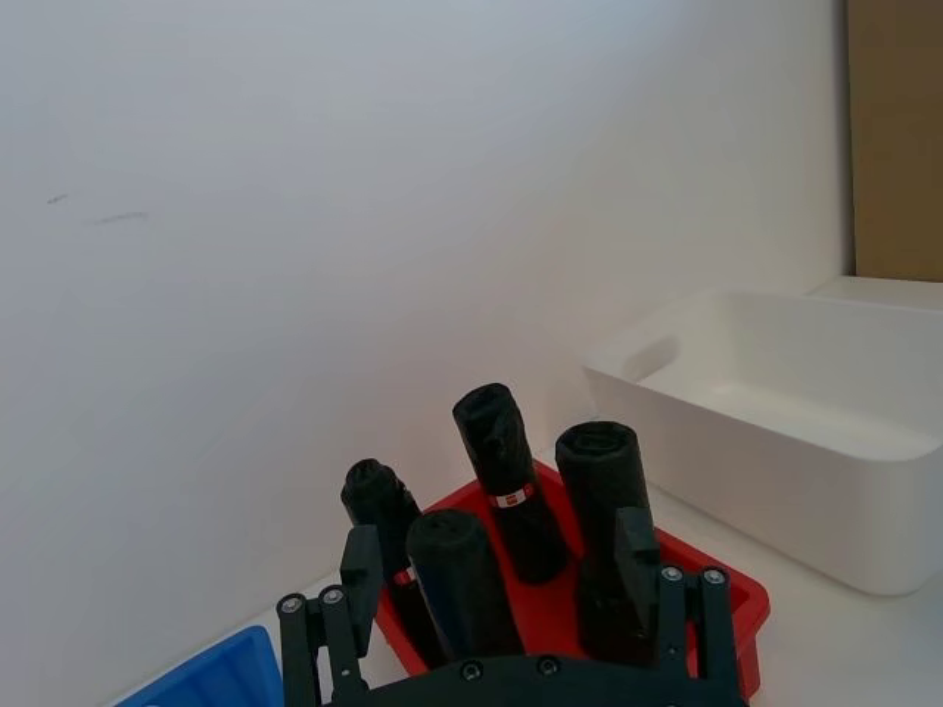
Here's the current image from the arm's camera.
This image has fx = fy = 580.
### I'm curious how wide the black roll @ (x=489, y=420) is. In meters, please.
0.038 m

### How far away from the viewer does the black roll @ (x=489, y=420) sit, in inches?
15.4 in

